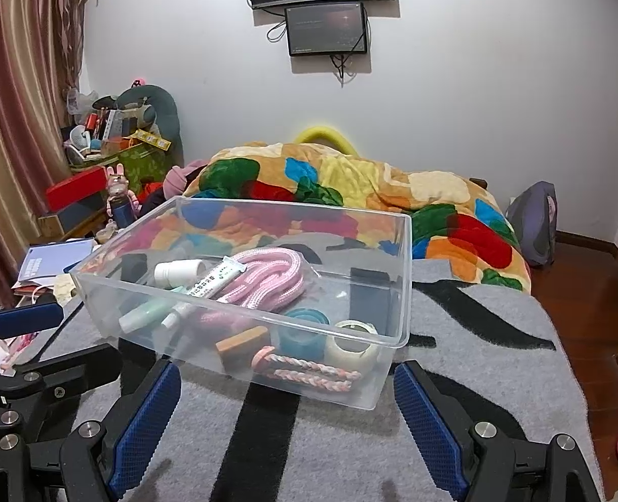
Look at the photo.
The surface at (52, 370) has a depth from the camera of 8.6 cm.
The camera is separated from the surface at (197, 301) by 17.3 cm.
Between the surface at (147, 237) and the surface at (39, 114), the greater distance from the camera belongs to the surface at (39, 114).
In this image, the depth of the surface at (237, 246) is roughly 33.6 cm.
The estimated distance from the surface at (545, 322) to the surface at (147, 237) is 41.4 cm.
